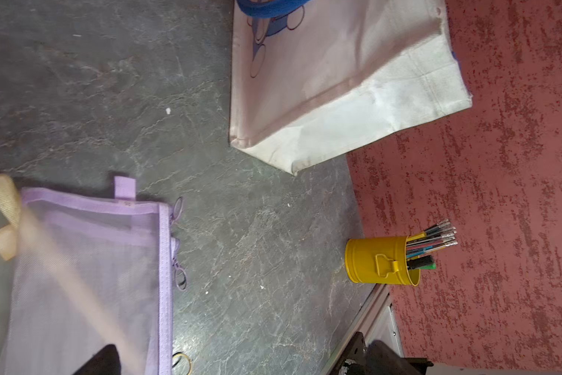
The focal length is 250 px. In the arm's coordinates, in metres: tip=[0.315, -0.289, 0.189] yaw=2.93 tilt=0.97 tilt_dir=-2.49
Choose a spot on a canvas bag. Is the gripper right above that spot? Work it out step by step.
Canvas bag: at (346, 69)
Going straight down, the gripper lands at: (106, 306)
Gap right in the picture ≈ 0.145 m
Gap up in the picture ≈ 0.207 m
Picture right, in the arm's axes = (cos(yaw), sin(yaw)) = (cos(2.93), sin(2.93)) = (-0.978, 0.210)
Picture up, in the arm's axes = (-sin(yaw), cos(yaw)) = (-0.210, -0.978)
Move = gap right · picture right + gap up · picture up = 0.145 · (-0.978, 0.210) + 0.207 · (-0.210, -0.978) = (-0.185, -0.172) m
Goal = tip + move = (0.315, -0.289) + (-0.185, -0.172) = (0.130, -0.461) m
Distance to move = √((-0.185)² + (-0.172)²) = 0.253 m
Lined up (within 0.02 m)? 0.253 ≥ 0.02, so no
